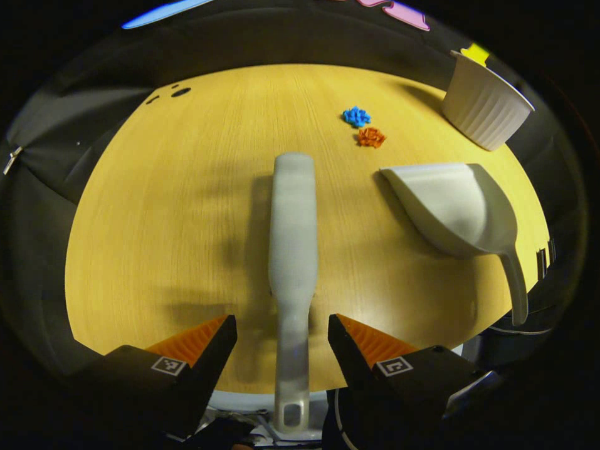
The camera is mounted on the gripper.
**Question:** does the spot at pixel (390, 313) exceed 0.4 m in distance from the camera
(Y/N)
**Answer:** N

